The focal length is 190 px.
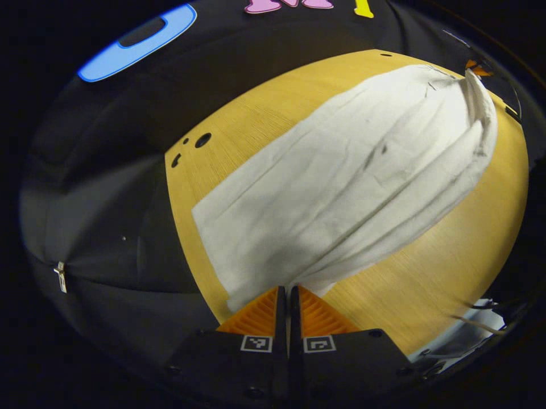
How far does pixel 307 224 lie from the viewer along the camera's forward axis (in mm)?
212

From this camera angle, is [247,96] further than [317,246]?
Yes

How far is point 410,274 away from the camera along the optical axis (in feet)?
0.46

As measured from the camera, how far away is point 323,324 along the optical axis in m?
0.08

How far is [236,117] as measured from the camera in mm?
432

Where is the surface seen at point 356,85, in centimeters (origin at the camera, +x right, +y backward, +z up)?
(20.1, -33.0, 34.7)

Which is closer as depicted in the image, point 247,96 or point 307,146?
point 307,146

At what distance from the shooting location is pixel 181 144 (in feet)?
1.64

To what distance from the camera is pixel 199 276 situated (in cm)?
25.3

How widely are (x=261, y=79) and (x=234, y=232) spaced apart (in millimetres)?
568

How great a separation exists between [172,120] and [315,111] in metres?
0.42

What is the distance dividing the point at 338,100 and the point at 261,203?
29.3 centimetres

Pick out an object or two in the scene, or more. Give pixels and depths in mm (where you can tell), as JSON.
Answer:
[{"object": "wooden table", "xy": [439, 273]}, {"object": "white trousers", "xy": [348, 182], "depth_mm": 216}]

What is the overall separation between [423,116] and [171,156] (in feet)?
2.15

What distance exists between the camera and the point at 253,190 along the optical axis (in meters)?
0.28

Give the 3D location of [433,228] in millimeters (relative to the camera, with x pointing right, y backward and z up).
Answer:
(182, -147, -31)

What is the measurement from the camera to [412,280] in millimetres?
136

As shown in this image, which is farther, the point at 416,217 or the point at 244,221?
the point at 244,221
